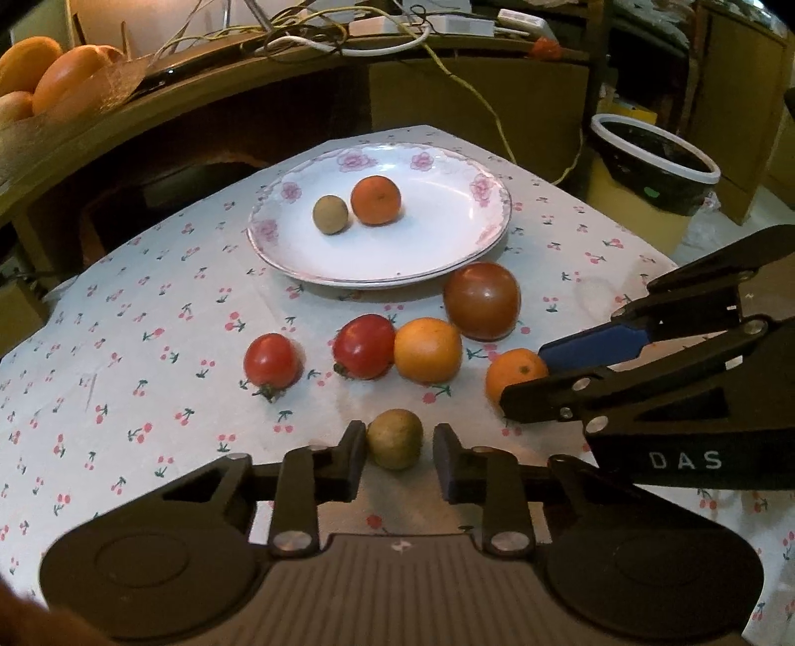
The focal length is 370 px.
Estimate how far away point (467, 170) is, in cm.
26.4
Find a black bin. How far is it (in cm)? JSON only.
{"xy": [650, 159], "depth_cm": 40.2}
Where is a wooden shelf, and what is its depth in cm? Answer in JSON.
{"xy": [199, 90], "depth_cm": 23.4}
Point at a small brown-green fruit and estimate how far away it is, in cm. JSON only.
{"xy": [331, 213], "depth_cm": 23.9}
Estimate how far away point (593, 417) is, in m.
0.094
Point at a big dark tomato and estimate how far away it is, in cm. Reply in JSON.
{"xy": [483, 299], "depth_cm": 17.5}
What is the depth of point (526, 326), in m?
0.202
